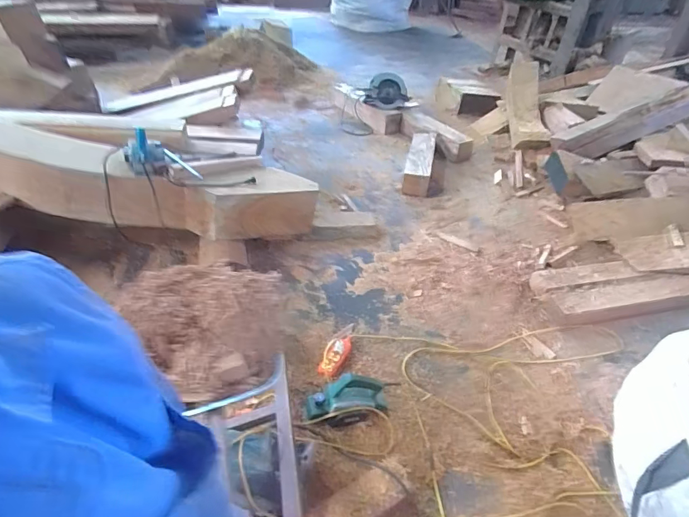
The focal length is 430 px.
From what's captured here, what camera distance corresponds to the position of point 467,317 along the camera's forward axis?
1732 millimetres

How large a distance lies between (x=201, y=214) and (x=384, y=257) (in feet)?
2.75

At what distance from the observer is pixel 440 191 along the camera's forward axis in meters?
2.53

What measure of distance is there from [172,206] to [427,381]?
48.98 inches

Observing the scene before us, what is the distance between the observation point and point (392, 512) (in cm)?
116.1

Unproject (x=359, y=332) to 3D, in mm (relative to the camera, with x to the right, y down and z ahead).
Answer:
(57, 285, 1636)

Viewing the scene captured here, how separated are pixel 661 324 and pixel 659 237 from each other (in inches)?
18.44

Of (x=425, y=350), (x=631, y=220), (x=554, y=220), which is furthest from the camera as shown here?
(x=554, y=220)

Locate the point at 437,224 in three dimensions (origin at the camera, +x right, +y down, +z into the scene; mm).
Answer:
(490, -180, 2242)

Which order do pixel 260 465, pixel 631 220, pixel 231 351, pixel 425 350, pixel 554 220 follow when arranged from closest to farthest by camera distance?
pixel 231 351, pixel 260 465, pixel 425 350, pixel 631 220, pixel 554 220

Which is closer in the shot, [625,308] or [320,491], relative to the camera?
[320,491]

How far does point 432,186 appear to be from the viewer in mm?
2555

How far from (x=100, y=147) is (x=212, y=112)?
2.159 ft

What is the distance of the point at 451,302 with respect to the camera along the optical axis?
1.80m

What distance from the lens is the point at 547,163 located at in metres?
2.51

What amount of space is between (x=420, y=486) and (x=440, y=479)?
0.210ft

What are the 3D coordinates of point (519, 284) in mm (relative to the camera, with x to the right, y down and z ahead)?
(757, 115, 1848)

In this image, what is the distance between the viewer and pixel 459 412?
4.609 feet

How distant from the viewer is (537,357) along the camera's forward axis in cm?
160.7

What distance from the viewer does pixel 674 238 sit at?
1967mm

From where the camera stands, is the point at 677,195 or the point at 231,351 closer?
the point at 231,351

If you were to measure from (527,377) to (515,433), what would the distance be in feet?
0.80
